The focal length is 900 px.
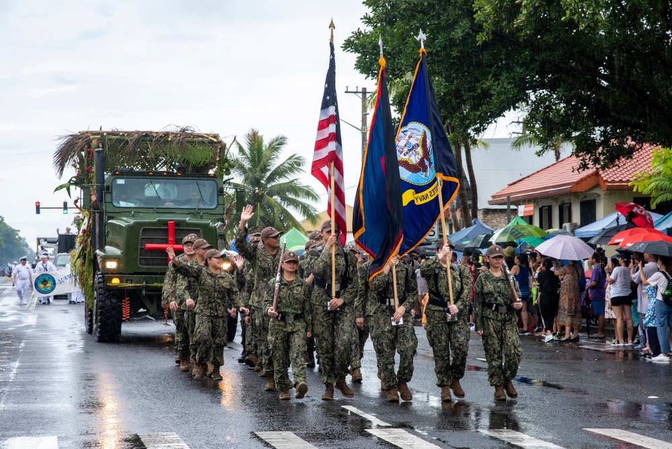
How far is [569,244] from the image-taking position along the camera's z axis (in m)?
17.6

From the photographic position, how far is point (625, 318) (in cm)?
1698

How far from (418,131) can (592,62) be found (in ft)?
23.7

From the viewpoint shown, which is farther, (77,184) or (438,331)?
(77,184)

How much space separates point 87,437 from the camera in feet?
25.8

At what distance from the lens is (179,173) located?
17.7 meters

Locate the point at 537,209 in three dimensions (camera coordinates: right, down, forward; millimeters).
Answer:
(8055, -593, 36156)

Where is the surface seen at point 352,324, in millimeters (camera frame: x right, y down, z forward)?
(180, 1110, 10062)

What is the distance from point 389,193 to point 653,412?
12.0ft

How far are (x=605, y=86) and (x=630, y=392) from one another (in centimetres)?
851

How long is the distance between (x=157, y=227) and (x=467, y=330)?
8.28 meters

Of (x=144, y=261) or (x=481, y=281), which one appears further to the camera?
(x=144, y=261)

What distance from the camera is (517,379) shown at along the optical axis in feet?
39.8

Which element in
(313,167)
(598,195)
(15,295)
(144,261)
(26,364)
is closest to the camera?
(313,167)

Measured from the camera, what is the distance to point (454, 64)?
58.0ft

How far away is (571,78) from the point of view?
17.3 meters

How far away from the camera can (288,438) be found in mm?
7812

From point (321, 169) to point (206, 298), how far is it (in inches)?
97.0

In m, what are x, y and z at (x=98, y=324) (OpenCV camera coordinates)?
(-4.41, 1.86, 16.75)

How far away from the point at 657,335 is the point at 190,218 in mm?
8557

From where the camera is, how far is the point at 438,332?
9938 mm

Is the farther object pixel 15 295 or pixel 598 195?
pixel 15 295

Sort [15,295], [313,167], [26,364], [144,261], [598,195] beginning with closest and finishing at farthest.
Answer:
[313,167], [26,364], [144,261], [598,195], [15,295]
